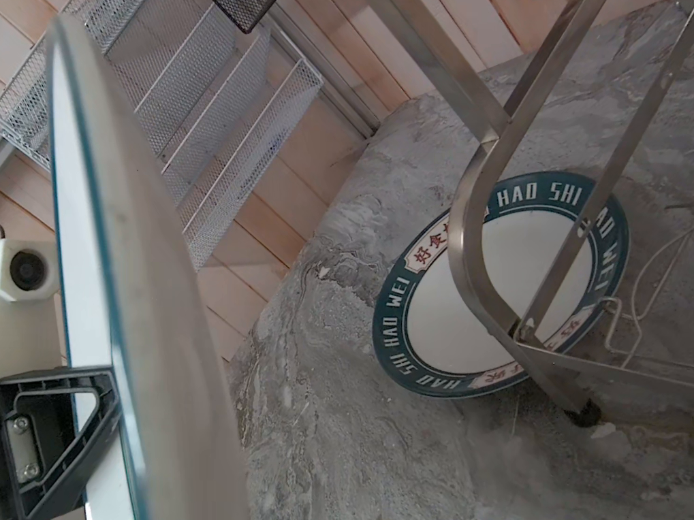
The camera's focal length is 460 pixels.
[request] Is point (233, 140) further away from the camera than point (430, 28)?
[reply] Yes.
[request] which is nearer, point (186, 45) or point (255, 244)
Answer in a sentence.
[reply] When point (186, 45) and point (255, 244) are compared by distance to the camera, the closer is point (186, 45).
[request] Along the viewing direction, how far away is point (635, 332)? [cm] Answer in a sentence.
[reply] Relative to the camera, point (635, 332) sits at a depth of 32.9 centimetres.
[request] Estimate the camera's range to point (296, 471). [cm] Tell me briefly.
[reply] The range from the camera to point (296, 471) is 44.9 centimetres.
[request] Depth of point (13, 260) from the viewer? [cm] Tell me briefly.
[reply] The depth of point (13, 260) is 19.3 centimetres.
